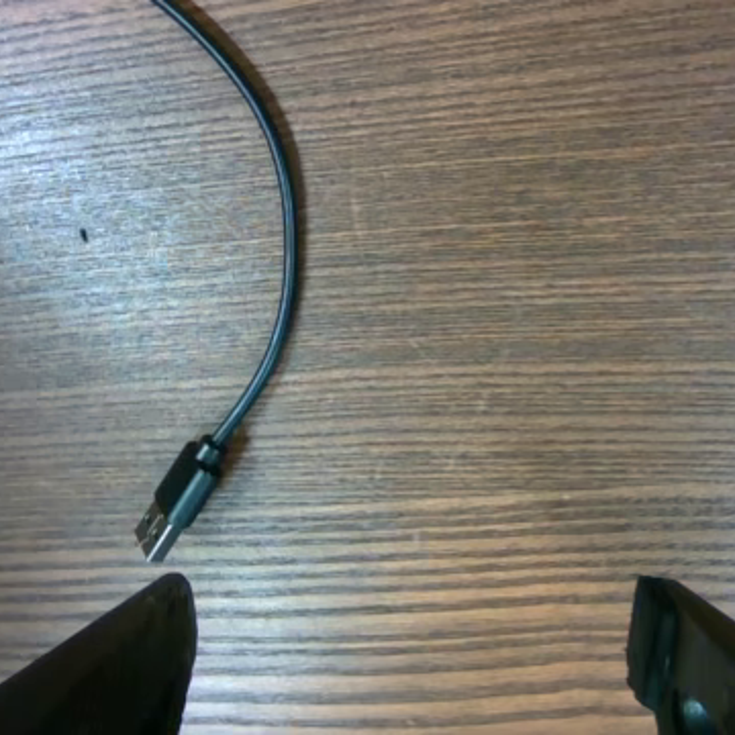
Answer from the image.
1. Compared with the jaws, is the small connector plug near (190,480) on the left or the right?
left
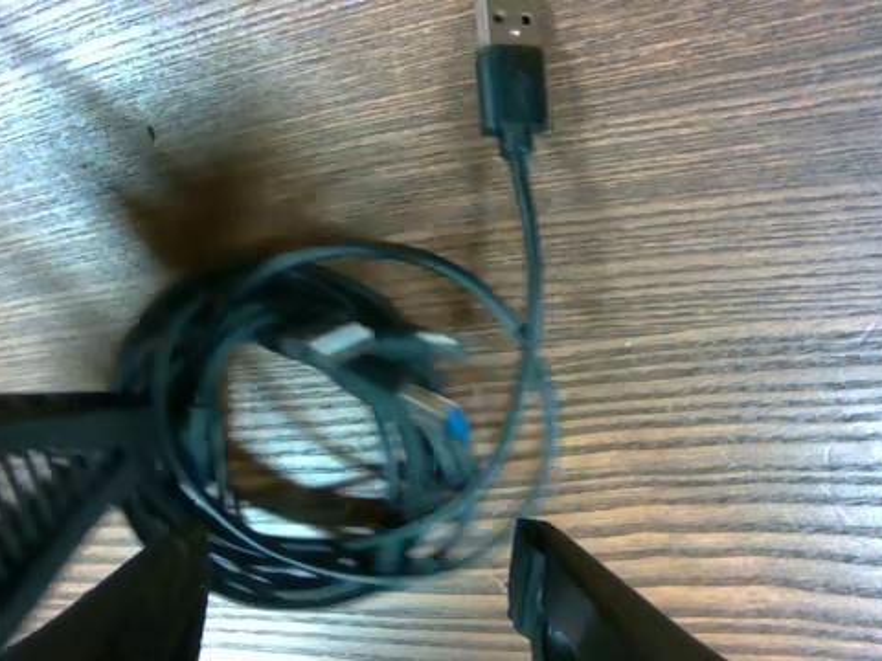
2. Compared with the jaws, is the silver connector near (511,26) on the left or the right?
right
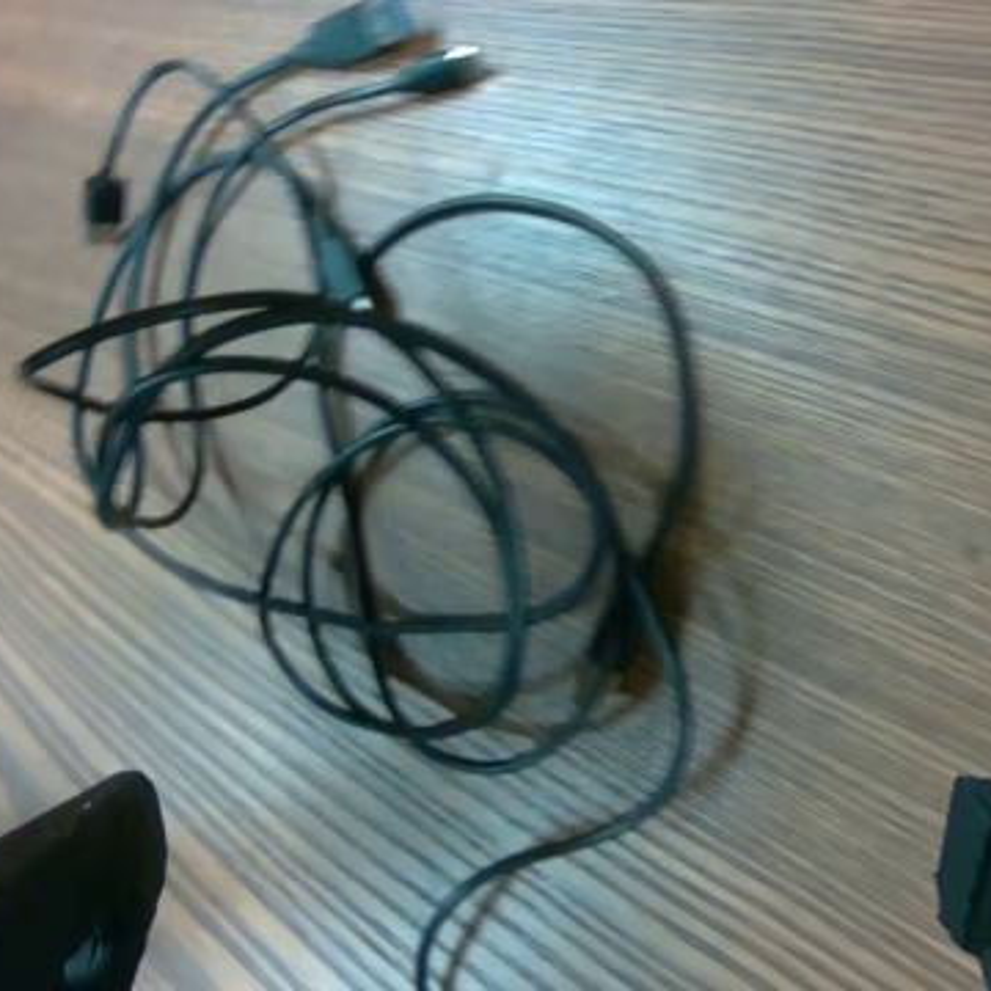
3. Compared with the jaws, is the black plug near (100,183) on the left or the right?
left
